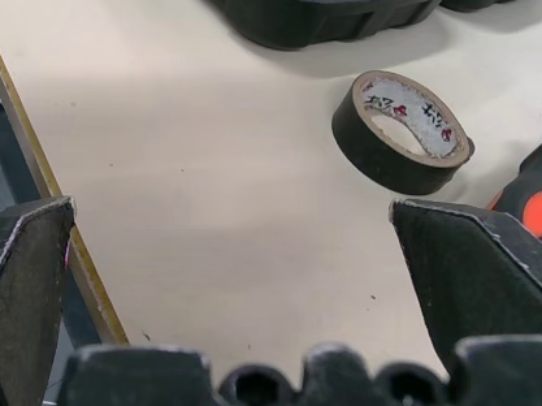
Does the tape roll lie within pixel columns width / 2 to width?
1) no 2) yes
2) yes
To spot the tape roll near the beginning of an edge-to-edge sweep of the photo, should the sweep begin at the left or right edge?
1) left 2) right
2) right
